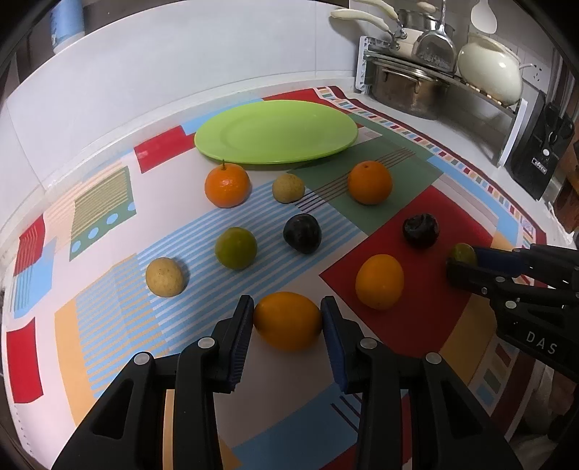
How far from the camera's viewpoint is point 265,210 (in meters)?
0.189

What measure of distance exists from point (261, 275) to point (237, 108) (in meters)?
0.306

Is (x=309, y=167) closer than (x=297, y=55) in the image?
Yes

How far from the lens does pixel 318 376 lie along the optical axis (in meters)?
0.109

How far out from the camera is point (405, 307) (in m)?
0.132

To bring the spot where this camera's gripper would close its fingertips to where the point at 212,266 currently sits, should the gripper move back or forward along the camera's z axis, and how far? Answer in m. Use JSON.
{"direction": "forward", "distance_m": 0.025}

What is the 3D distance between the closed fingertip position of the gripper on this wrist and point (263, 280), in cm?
2.6

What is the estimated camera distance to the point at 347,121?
0.887 feet

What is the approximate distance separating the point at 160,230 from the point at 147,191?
0.078 m

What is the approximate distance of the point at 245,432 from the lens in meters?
0.088

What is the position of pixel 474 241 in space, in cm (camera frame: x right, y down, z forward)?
(18.8, -0.4, 16.4)

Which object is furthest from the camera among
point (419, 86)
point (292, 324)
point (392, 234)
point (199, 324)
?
point (419, 86)

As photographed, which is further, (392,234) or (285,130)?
(285,130)

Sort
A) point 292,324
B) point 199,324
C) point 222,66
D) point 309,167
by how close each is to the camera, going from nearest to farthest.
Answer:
point 292,324
point 199,324
point 309,167
point 222,66

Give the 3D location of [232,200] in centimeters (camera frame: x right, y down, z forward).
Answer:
(-4.5, -3.7, 17.8)

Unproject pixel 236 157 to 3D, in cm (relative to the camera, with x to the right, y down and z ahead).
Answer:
(-5.2, -9.1, 21.4)

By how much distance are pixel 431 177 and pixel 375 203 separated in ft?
0.401

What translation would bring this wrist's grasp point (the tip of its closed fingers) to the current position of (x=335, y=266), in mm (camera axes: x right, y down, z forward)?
(34, -20, 23)

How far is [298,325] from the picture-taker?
0.333 feet

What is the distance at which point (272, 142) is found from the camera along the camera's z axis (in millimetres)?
256

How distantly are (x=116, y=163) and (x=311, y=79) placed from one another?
41.4 cm

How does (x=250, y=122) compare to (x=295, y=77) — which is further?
(x=295, y=77)

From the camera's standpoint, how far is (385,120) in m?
0.334

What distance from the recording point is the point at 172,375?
0.203 feet

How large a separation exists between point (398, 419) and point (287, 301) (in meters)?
0.076

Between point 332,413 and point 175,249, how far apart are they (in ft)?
0.533

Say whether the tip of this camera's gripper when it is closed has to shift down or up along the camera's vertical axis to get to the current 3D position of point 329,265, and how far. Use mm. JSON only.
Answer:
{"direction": "up", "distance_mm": 20}
